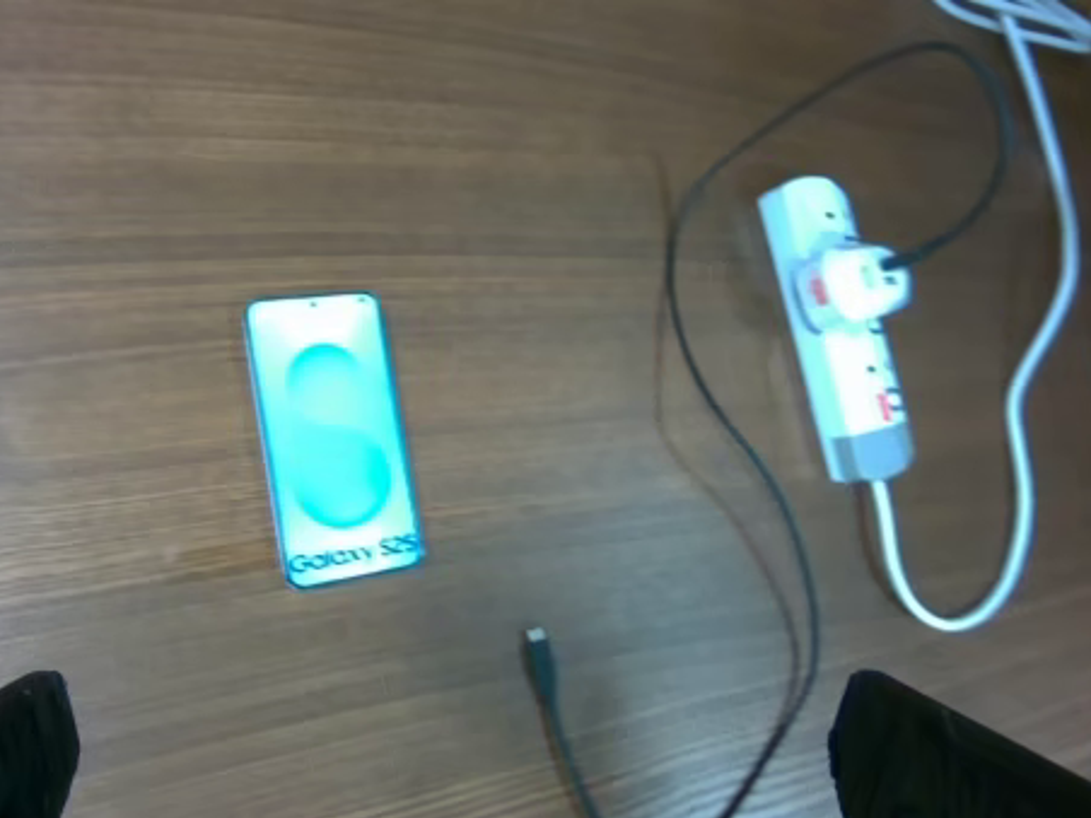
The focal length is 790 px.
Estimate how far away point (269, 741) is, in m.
0.37
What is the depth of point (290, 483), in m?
0.39
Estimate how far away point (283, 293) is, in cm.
40.5
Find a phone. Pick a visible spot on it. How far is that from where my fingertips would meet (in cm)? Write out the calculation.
Where the fingertips would meet: at (452, 713), depth ≈ 9.5 cm
Phone: at (322, 365), depth ≈ 39.9 cm
Forward = object depth − fingertip depth = 39.9 − 9.5 = 30.4 cm
Right of the fingertips ≈ -6.9 cm
Down from the fingertips ≈ -7.0 cm
Total distance = √(forward² + right² + down²) = √(30.4² + (-6.9)² + (-7.0)²) = 31.9 cm
